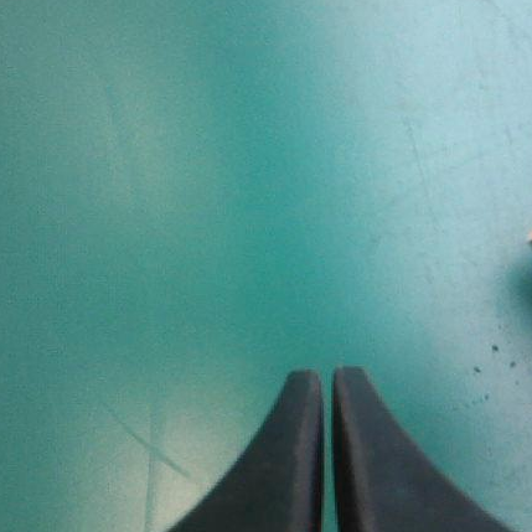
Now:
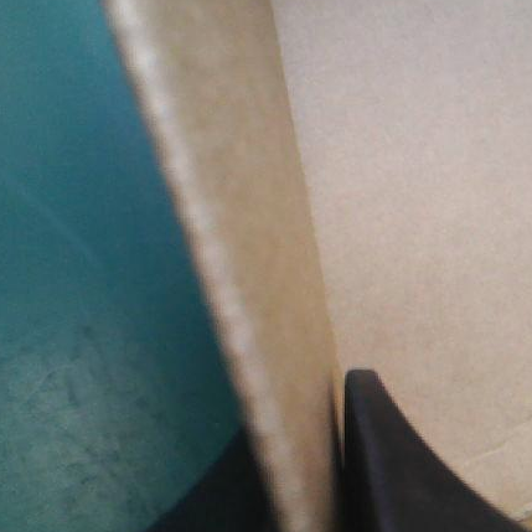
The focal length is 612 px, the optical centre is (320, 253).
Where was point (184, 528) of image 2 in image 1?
on the gripper
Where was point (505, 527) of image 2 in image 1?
on the gripper
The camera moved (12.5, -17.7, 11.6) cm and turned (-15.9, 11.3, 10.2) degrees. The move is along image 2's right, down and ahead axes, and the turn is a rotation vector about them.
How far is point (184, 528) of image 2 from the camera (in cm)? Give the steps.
In image 1: it moves with the camera, so can't triangulate
Depth by eye ≈ 6.8 cm
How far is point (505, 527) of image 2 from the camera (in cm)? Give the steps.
In image 1: it moves with the camera, so can't triangulate
Depth by eye ≈ 6.7 cm
